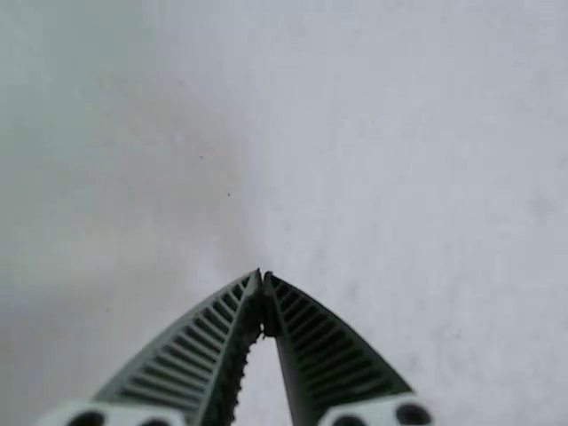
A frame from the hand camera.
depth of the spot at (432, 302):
15.6 cm.
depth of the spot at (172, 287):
15.0 cm.
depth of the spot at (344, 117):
15.7 cm.
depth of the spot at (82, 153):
15.1 cm.
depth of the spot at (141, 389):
8.1 cm.
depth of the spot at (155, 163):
15.2 cm.
